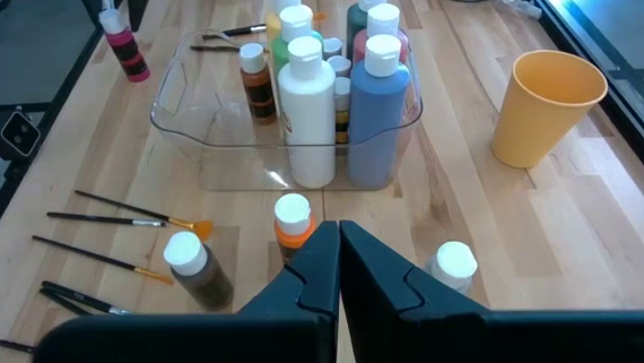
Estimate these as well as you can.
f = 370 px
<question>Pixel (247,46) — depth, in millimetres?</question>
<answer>399 millimetres</answer>
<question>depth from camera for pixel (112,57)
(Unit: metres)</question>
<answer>0.569 metres</answer>
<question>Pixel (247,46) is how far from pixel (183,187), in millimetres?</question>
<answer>175 millimetres</answer>
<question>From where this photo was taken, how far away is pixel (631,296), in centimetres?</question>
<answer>33.1 centimetres</answer>
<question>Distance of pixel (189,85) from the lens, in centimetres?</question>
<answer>50.6 centimetres</answer>
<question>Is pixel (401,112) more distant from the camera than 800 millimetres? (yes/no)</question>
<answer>no</answer>
